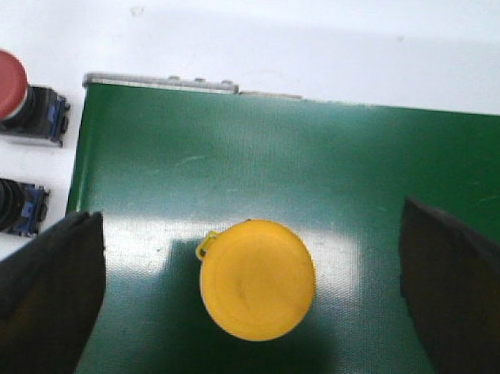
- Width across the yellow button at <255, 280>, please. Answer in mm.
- 34 millimetres
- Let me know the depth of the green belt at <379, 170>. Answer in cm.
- 24 centimetres
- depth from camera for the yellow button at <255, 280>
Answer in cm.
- 14 centimetres
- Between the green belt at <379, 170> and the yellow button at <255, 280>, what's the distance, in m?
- 0.12 metres
